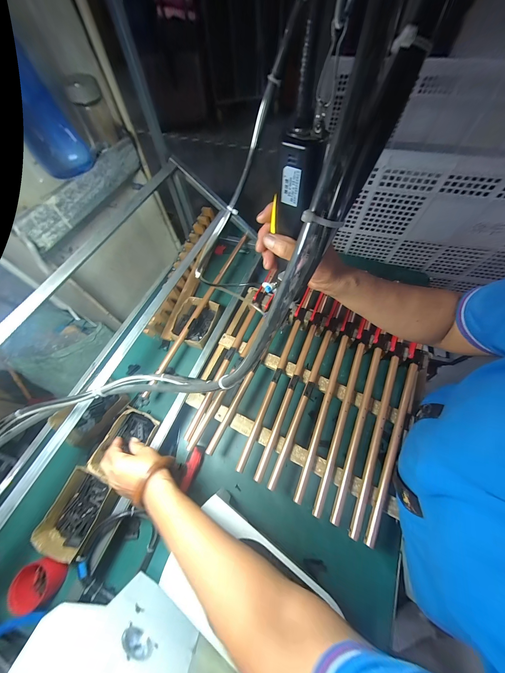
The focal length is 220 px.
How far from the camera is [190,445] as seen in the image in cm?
46.6

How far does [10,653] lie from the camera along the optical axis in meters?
0.374

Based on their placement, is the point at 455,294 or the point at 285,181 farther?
the point at 455,294

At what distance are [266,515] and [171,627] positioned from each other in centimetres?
21.2

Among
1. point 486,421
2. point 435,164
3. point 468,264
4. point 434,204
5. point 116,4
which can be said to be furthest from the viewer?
point 468,264

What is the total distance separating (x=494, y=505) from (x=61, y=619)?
0.522 m

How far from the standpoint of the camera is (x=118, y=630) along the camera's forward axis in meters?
0.308

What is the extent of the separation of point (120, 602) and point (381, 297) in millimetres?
609

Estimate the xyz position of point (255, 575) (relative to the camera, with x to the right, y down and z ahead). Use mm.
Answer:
(4, 261, 243)

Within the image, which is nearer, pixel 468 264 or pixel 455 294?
pixel 455 294

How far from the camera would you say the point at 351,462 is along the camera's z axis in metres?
0.455

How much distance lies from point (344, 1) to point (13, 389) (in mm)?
2088

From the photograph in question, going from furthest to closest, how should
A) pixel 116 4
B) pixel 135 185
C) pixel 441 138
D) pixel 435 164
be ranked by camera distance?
pixel 441 138 → pixel 135 185 → pixel 435 164 → pixel 116 4

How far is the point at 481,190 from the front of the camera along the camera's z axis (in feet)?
1.926

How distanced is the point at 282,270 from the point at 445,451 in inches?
12.39

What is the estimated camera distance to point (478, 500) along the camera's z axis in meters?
0.207

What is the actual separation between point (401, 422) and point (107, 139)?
1015 millimetres

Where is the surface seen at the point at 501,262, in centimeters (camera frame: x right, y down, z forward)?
(86.1, -25.4, 76.9)

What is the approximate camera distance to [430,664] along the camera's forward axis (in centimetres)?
32.1

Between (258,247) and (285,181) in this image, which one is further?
(258,247)

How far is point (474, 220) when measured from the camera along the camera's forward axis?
0.660 m

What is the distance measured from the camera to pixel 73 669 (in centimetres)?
25.8

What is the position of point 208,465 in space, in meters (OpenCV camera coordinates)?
(-0.101, 0.296, 0.510)
